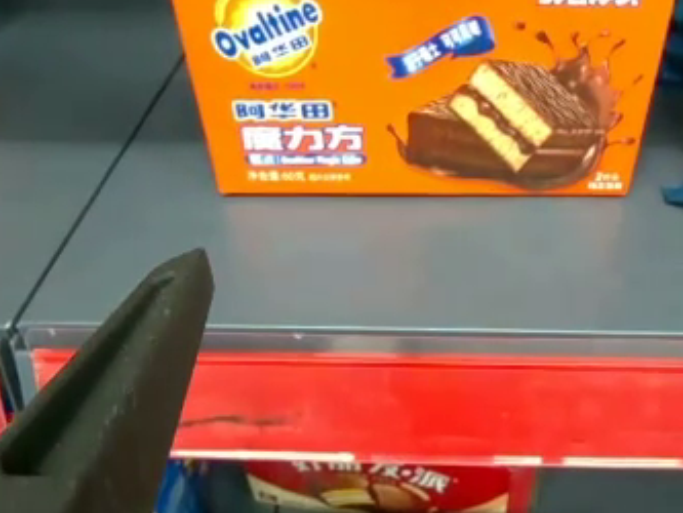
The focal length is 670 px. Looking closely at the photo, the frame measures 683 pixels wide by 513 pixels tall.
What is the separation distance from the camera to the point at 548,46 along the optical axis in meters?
0.244

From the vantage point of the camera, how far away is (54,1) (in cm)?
49.9

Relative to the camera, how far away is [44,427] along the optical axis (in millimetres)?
85

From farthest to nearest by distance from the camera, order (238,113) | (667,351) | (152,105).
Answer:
(152,105) → (238,113) → (667,351)

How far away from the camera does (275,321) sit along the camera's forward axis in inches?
9.61

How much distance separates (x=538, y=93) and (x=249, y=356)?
0.147 m

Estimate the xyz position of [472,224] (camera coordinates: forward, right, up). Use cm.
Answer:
(27.6, 5.5, 1.3)

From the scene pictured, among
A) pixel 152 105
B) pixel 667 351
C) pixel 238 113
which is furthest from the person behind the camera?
pixel 152 105

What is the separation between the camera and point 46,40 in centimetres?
45.7

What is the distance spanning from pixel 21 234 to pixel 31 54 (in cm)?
19.0

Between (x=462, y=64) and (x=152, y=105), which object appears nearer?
(x=462, y=64)

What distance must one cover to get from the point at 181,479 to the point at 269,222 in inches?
12.78

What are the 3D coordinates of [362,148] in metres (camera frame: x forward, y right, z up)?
(0.281, 0.009, 0.044)

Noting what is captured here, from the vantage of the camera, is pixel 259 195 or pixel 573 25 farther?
pixel 259 195

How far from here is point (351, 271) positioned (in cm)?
26.0

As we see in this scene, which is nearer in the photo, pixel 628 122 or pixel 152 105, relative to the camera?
pixel 628 122

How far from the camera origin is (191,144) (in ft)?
1.125

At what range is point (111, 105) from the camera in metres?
0.383

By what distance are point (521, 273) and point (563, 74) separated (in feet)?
0.254

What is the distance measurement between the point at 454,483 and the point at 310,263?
332 millimetres

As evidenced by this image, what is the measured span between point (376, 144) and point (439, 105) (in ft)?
0.102

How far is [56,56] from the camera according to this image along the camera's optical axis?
17.21 inches

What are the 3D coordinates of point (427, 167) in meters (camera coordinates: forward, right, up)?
(0.283, 0.037, 0.037)
